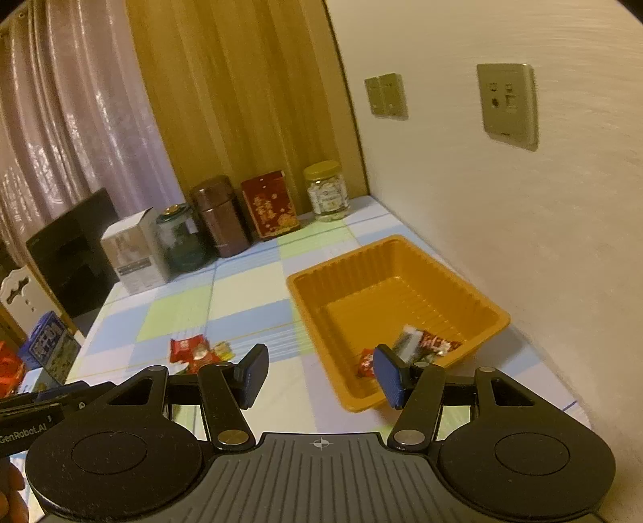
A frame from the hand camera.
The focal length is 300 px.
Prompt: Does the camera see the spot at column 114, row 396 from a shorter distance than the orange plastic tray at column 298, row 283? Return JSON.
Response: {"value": true}

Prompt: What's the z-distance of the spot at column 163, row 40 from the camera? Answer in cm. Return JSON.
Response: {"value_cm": 51.0}

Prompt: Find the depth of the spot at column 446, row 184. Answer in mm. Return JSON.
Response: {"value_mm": 434}

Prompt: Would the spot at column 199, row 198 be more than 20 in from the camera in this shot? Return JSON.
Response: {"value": true}

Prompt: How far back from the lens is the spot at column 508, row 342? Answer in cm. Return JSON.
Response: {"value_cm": 34.1}

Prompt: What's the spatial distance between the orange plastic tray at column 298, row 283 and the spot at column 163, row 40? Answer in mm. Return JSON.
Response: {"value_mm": 712}

